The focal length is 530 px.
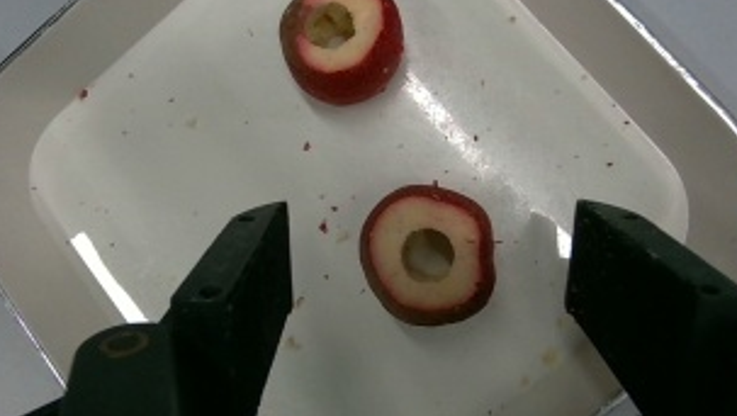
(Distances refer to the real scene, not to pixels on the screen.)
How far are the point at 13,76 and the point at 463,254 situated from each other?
12.0 centimetres

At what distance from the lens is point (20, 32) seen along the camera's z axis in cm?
15.4

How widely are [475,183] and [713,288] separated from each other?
6.6cm

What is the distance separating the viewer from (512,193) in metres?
0.12

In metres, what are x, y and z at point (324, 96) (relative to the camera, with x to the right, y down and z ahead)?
(-0.010, -0.026, 0.123)

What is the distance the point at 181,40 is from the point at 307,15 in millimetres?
45

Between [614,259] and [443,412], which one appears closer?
[614,259]

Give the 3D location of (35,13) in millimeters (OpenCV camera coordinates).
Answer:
(-96, -56, 154)

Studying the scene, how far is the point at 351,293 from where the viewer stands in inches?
5.11

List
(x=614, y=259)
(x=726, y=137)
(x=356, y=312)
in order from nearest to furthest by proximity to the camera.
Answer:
(x=614, y=259) < (x=726, y=137) < (x=356, y=312)

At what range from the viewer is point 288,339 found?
0.13 meters

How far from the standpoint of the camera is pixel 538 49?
0.13 metres

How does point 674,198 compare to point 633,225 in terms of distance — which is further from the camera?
point 674,198

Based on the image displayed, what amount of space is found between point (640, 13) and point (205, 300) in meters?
0.12

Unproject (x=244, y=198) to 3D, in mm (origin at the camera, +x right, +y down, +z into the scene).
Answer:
(-32, -3, 136)

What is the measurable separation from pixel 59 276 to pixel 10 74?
0.172 ft

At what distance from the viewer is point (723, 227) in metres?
0.11

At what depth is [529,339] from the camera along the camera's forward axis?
4.83 inches

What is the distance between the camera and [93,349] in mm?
65

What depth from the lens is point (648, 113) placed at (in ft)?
0.39

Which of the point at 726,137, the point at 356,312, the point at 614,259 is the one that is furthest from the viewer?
the point at 356,312

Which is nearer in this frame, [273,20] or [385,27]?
[385,27]

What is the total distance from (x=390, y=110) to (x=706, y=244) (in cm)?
7.8
